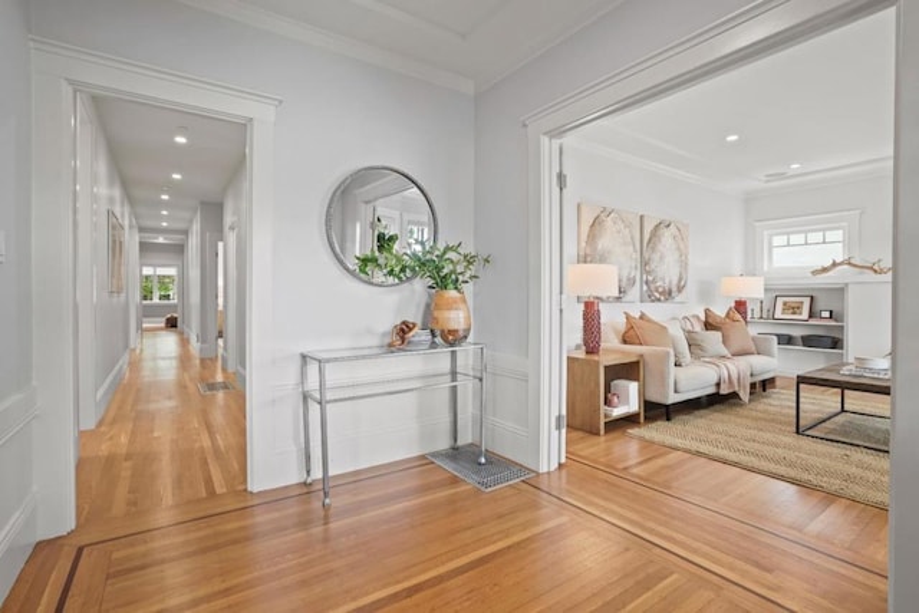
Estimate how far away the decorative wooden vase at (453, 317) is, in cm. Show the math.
Edge pixels: (451, 290), (451, 345)
Real span ~ 33.4 cm
Apparent span = 345 - 290 = 55 px
Focal length ~ 460 px
Distance from the camera = focal length * real span / apparent span = 460 * 33.4 / 55 = 279.3 cm
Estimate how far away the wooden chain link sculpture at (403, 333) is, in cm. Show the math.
Edge pixels: (410, 320), (391, 346)
Real span ~ 19.8 cm
Apparent span = sqrt((410 - 391)**2 + (346 - 320)**2) = 32 px
Distance from the camera = focal length * real span / apparent span = 460 * 19.8 / 32 = 284.6 cm
